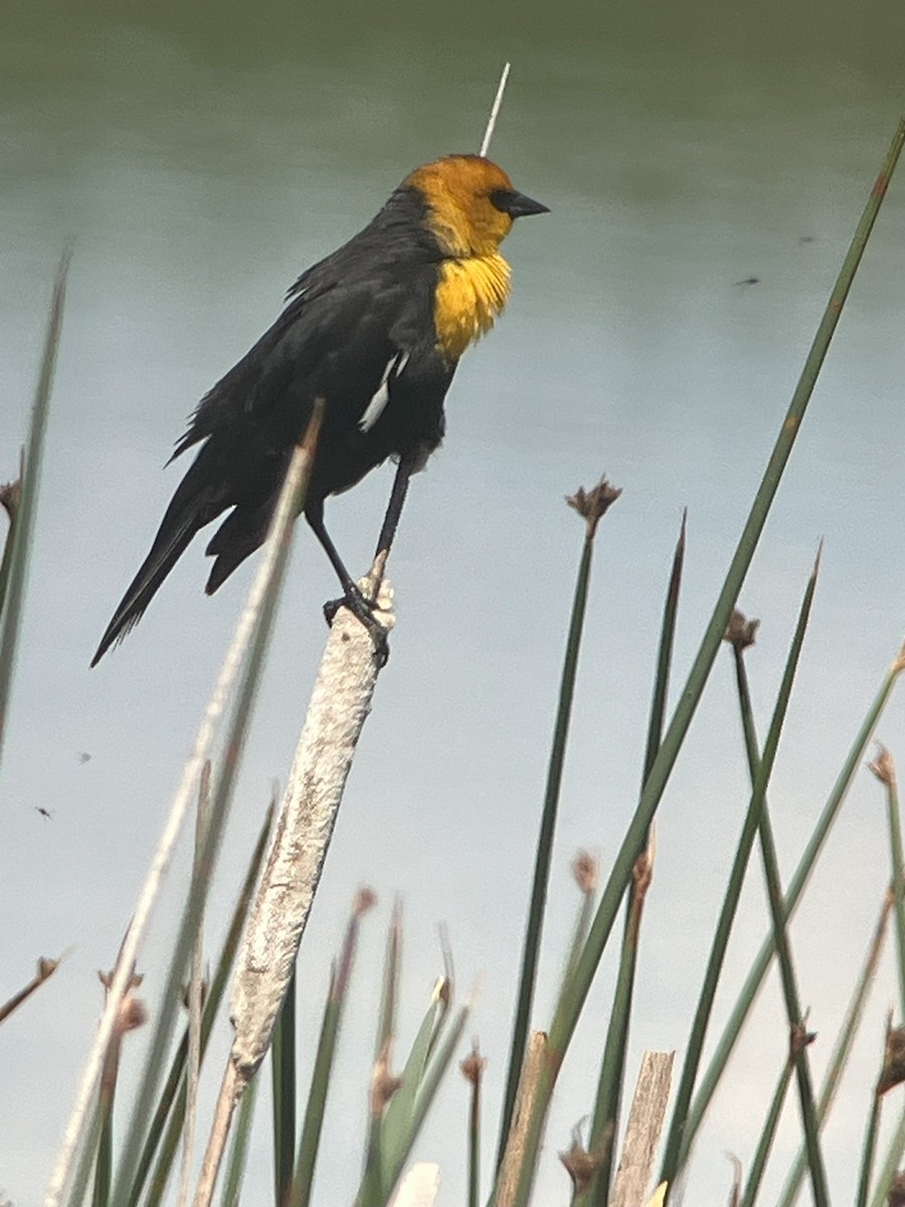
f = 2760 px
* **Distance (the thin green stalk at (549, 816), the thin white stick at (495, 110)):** 9.4 inches
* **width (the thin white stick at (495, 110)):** 0.1 inches
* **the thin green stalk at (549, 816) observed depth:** 33.6 inches
